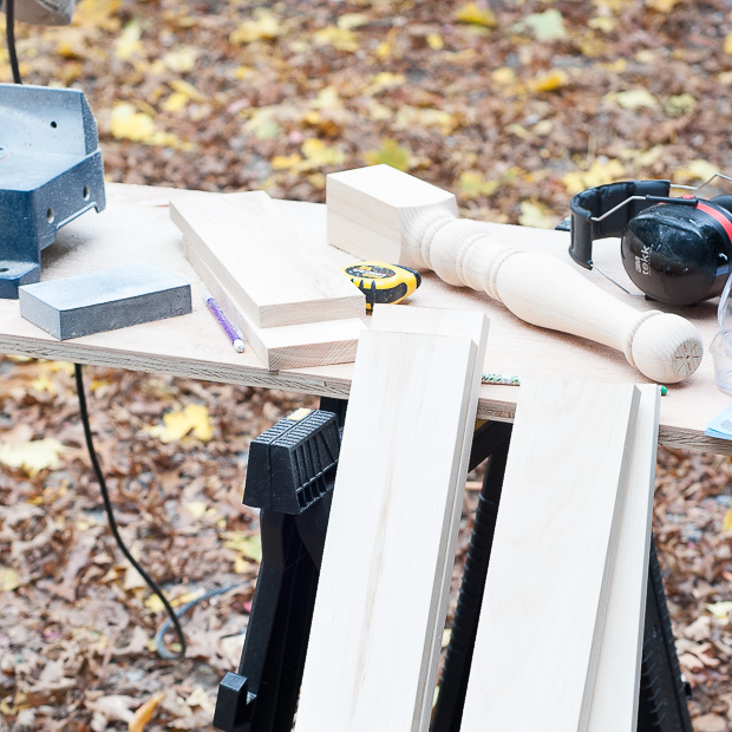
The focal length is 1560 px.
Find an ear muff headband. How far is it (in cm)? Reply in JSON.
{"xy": [605, 204], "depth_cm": 158.3}
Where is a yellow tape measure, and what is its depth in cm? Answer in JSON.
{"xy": [383, 281], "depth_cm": 146.4}
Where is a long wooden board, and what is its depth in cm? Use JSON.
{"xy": [628, 582], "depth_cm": 127.2}
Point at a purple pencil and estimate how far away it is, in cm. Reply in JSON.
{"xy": [224, 322], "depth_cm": 142.0}
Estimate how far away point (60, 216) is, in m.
1.546
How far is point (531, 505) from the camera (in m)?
1.279
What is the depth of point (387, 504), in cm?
129.2
